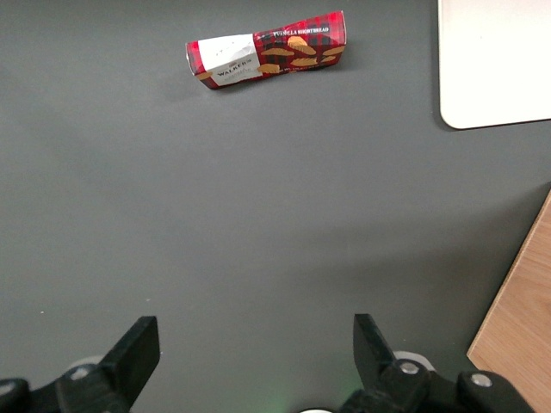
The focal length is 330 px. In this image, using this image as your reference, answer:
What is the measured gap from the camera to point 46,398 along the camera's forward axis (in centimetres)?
9.9

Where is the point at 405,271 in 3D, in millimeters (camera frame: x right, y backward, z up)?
(229, -597, -108)

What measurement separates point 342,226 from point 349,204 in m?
0.041

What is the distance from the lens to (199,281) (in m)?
0.611

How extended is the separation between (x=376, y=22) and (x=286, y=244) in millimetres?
385

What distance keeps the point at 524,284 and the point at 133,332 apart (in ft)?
2.074

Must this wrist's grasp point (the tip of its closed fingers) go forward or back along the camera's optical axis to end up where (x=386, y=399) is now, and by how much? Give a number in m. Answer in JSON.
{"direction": "back", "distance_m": 0.080}

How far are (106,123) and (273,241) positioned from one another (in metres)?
0.345

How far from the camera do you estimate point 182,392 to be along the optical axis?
66.4 cm

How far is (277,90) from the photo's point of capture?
0.536 metres

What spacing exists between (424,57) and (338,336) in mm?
505

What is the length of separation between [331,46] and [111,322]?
2.005 ft

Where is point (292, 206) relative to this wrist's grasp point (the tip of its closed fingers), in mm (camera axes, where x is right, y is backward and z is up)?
(37, -412, 59)

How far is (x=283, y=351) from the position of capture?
0.637 meters

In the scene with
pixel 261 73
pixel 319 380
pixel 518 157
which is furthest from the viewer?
pixel 319 380

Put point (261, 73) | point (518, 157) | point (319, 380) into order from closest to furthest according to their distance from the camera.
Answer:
point (261, 73) → point (518, 157) → point (319, 380)

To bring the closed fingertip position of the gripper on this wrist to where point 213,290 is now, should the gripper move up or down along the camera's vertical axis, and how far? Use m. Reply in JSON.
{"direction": "down", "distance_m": 0.094}

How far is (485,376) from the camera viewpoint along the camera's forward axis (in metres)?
0.094

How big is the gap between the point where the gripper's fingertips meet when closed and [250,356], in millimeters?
531

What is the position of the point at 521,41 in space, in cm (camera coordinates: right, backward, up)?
(37.5, -51.3, 26.1)

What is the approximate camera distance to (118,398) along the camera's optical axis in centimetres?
8.7

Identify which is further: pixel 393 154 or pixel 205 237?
pixel 205 237

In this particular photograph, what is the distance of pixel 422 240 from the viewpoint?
0.584 meters

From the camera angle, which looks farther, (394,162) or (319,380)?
(319,380)

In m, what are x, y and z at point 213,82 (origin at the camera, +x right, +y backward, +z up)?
(-0.096, -0.499, 0.193)

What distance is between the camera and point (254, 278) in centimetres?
60.6

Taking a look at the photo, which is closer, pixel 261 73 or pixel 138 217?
pixel 261 73
